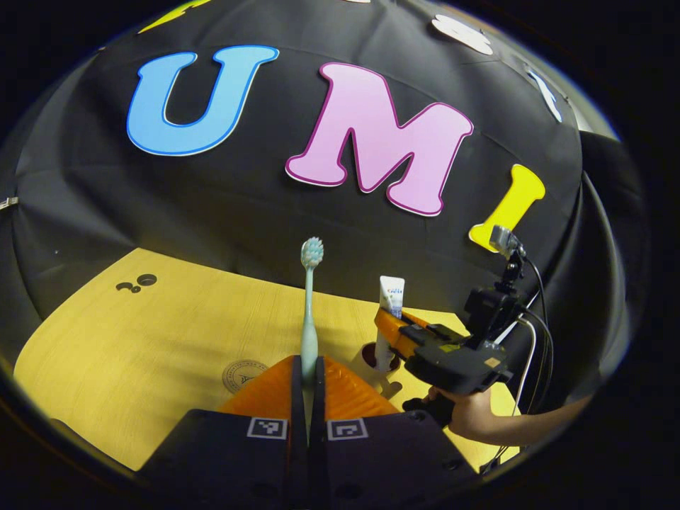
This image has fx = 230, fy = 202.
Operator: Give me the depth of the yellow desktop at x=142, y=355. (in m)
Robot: The camera is 0.240 m from the yellow desktop at x=142, y=355.
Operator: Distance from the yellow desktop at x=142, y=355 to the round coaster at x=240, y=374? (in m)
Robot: Close to 0.186 m.
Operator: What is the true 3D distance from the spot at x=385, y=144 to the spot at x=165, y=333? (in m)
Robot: roughly 0.604 m
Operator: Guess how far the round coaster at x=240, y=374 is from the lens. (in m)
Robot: 0.307 m from the camera.
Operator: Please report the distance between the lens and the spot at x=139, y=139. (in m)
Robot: About 0.272 m.
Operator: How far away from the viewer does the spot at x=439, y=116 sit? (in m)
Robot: Roughly 0.373 m from the viewpoint.
